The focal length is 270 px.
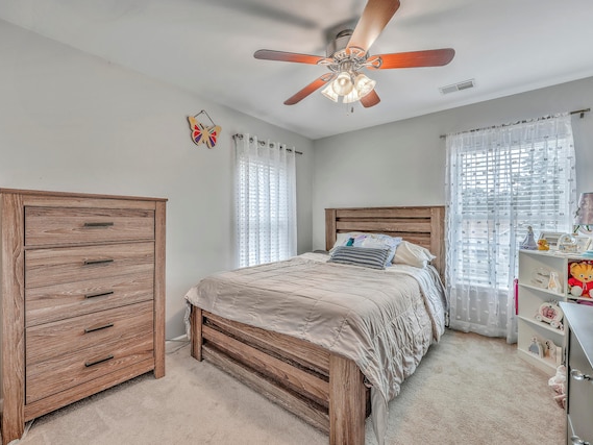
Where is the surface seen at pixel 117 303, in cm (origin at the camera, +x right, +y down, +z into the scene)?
(-119, 54, 176)

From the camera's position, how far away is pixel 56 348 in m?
1.53

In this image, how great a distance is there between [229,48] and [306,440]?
256 centimetres

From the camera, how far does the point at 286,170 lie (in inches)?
142

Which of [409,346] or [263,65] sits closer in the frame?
[409,346]

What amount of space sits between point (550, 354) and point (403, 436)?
167cm

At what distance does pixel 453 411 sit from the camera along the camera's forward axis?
169 cm

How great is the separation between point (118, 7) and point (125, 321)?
1967 millimetres

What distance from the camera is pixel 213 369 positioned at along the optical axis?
2.11 m

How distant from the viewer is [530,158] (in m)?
2.61

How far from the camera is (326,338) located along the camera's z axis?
4.73 feet

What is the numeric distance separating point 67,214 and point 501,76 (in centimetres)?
349

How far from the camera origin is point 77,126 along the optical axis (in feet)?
6.47

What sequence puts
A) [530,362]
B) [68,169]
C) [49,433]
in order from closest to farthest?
1. [49,433]
2. [68,169]
3. [530,362]

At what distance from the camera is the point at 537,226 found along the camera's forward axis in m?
2.58

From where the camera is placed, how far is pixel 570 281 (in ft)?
7.00

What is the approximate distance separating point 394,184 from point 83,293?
129 inches

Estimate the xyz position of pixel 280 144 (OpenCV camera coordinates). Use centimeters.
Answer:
(-21, -102, 354)

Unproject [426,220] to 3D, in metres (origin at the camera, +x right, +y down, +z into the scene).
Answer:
(1.50, -0.02, 3.18)

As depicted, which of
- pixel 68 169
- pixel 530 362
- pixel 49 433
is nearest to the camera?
pixel 49 433

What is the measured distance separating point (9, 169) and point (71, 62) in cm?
89

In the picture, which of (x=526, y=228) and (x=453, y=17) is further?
(x=526, y=228)

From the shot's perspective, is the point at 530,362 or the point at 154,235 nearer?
the point at 154,235
